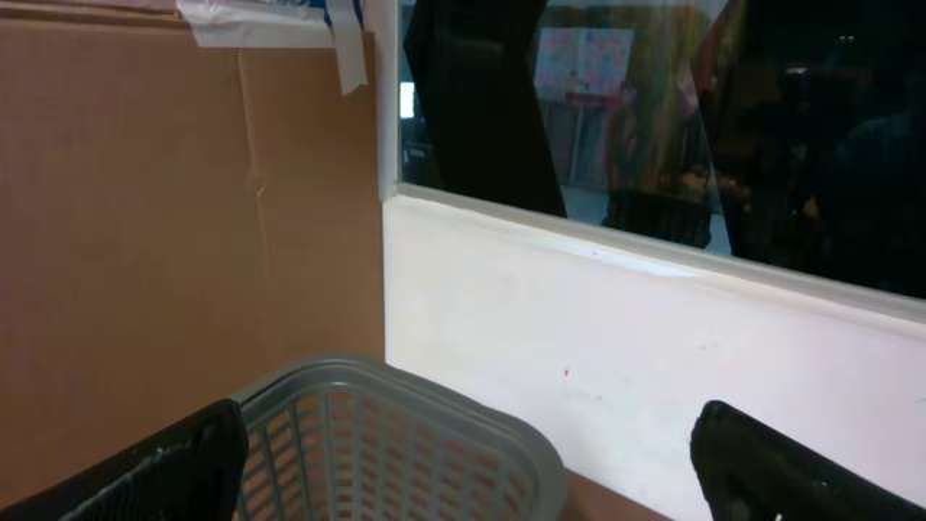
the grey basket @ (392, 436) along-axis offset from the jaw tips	28.6 centimetres
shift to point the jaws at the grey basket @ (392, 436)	7.6 centimetres left, then 30.4 centimetres down
